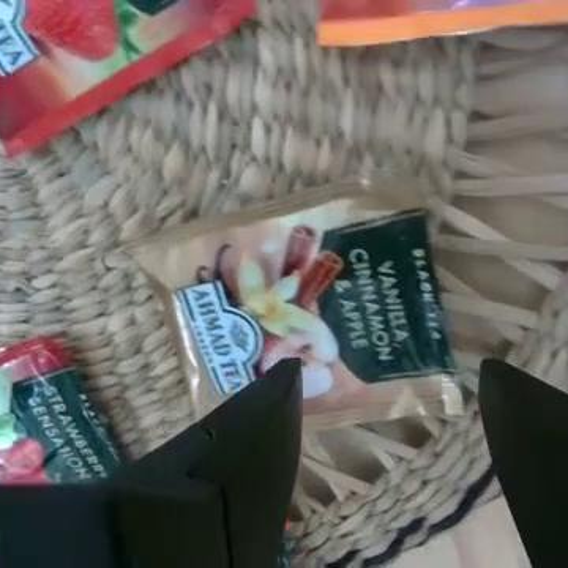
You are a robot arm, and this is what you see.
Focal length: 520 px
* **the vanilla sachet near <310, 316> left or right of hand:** left
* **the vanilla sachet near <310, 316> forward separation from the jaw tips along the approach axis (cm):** 2.8
